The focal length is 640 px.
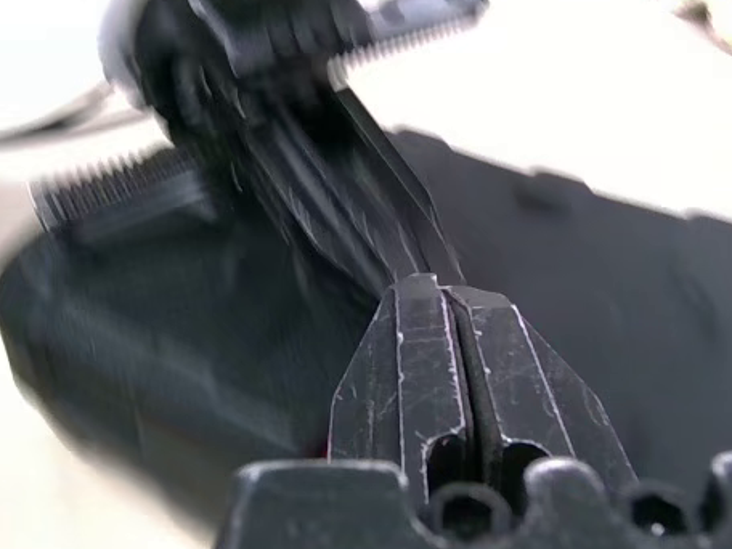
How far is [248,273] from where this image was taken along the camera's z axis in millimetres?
159

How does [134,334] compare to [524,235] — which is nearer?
[134,334]

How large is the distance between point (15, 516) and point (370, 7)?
0.16 metres

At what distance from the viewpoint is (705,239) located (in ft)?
0.76

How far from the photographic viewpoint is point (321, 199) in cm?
14.9

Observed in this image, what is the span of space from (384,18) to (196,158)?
0.06 metres

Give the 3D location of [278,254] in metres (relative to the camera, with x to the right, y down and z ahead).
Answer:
(-0.022, -0.005, 0.160)

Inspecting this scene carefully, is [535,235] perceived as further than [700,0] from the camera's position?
No

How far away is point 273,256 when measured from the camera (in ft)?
0.53

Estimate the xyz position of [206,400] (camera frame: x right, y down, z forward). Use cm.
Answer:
(-3.4, 2.7, 13.7)

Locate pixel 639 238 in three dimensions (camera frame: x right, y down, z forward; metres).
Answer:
(0.110, -0.015, 0.248)

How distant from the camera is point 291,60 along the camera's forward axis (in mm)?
148

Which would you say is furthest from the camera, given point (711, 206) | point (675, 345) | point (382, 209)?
point (711, 206)

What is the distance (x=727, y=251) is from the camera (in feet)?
0.73

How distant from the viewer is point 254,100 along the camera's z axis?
0.489 feet

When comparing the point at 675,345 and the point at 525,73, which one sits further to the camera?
the point at 525,73

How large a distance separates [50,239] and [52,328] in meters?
0.03

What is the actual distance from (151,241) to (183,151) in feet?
0.09

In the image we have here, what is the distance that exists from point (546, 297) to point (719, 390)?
0.06 meters

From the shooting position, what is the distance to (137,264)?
6.34 inches

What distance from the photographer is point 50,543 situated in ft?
0.53

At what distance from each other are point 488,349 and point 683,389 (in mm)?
138

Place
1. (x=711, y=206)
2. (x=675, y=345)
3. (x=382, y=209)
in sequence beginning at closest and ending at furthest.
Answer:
(x=382, y=209), (x=675, y=345), (x=711, y=206)
